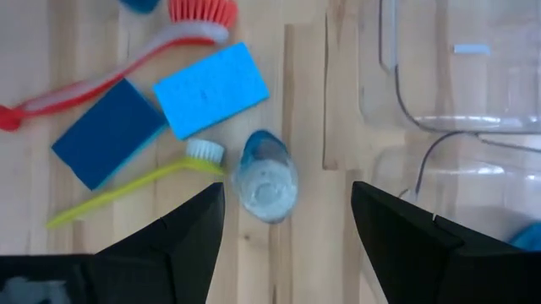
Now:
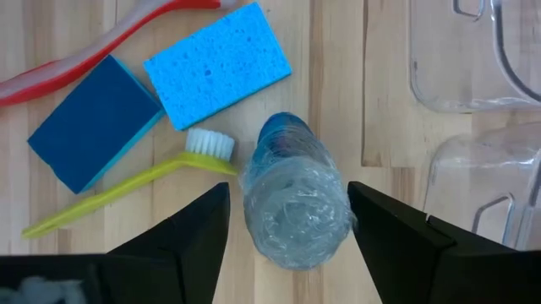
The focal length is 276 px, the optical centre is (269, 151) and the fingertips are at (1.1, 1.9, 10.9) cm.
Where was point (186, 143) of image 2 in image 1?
[186, 150]
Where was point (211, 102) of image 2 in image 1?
[206, 118]
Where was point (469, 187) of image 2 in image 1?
[400, 185]
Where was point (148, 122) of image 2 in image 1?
[153, 132]
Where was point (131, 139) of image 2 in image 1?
[139, 147]
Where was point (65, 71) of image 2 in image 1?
[87, 90]
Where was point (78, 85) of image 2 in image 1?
[96, 102]
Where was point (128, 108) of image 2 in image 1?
[138, 121]
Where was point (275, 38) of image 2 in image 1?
[256, 69]
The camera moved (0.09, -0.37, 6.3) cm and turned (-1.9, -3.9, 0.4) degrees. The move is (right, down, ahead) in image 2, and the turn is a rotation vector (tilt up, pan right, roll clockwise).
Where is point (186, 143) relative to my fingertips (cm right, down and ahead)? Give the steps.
Match in image 1: (186, 150)
Lens distortion: small
Corrected for the turn = (186, 150) rotated by (1.9, 3.9, -0.4) degrees = (206, 141)
Shift in x = 206 - 186 = 20 px
Pixels from centre = 206 - 269 = -63 px
Depth = (focal length * move right - pixels from centre * move ahead) / shift = (276 * 0.09 - (-63) * 6.3) / 20 = (24.84 - (-396.9)) / 20 = 421.74 / 20 = 21.1 cm
Right of the camera = (x - centre x) * depth / focal length = (186 - 269) * 21.1 / 276 = -6.3 cm
Down from the camera = (y - centre y) * depth / focal length = (143 - 151) * 21.1 / 276 = -0.6 cm
Offset = (right, down, depth) - fingertips = (-6.3, -0.6, 21.1) - (1.1, 1.9, 10.9) = (-7.4, -2.5, 10.2) cm
Would closing now pinch that exact spot? no
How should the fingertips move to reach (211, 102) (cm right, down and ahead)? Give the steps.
Match in image 1: (206, 118)
Lens distortion: small
Corrected for the turn = (206, 118) rotated by (1.9, 3.9, -0.4) degrees = (225, 110)
Shift in x = 225 - 211 = 14 px
Pixels from centre = 225 - 269 = -44 px
Depth = (focal length * move right - pixels from centre * move ahead) / shift = (276 * 0.09 - (-44) * 6.3) / 14 = (24.84 - (-277.2)) / 14 = 302.04 / 14 = 21.6 cm
Right of the camera = (x - centre x) * depth / focal length = (211 - 269) * 21.6 / 276 = -4.5 cm
Down from the camera = (y - centre y) * depth / focal length = (102 - 151) * 21.6 / 276 = -3.8 cm
Offset = (right, down, depth) - fingertips = (-4.5, -3.8, 21.6) - (1.1, 1.9, 10.9) = (-5.6, -5.7, 10.7) cm
Would closing now pinch that exact spot? no
